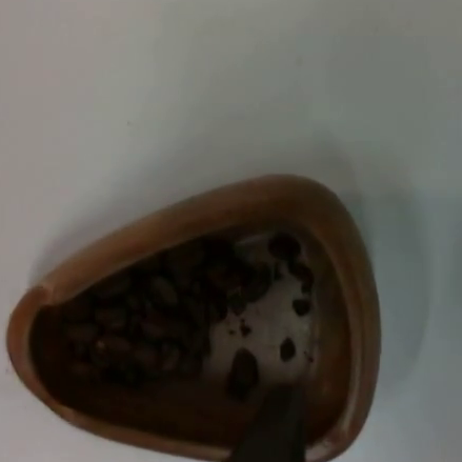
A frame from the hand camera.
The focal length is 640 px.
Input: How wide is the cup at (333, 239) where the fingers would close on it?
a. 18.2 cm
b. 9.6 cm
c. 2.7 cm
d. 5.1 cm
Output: b
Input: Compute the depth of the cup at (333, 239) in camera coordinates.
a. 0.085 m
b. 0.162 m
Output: b
